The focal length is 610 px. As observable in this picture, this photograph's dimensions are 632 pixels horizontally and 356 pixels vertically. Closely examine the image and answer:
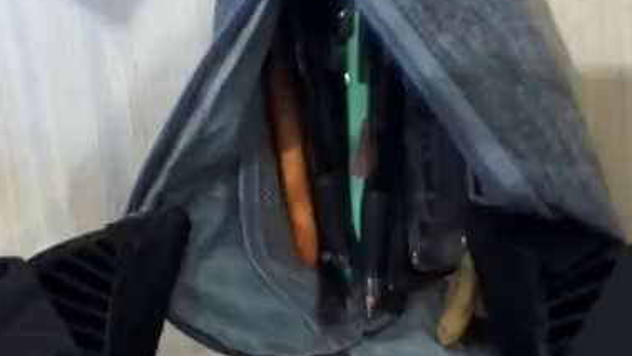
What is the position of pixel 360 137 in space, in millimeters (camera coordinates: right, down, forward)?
(16, -15, 225)

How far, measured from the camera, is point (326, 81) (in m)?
0.228

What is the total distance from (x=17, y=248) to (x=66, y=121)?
8.8cm

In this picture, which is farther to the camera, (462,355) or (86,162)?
(86,162)

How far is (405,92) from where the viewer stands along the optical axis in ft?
0.715

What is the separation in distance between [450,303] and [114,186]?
181 mm

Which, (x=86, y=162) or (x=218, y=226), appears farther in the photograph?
(x=86, y=162)

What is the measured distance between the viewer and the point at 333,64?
226 mm

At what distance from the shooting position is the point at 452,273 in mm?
232

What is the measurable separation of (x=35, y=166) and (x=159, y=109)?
3.60 inches

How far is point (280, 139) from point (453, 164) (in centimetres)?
6.5

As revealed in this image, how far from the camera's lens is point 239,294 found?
0.226m

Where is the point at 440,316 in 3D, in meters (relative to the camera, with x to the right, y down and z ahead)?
(0.047, 0.052, 0.230)

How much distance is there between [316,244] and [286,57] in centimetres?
7.3

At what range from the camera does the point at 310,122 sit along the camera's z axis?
231mm

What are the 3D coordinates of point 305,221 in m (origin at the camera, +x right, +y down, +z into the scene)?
(-0.004, 0.017, 0.235)

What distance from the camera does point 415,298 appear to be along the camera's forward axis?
235mm

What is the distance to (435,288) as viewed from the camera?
233 mm

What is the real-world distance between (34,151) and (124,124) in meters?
0.066

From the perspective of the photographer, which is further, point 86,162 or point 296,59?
point 86,162

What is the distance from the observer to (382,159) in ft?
0.733
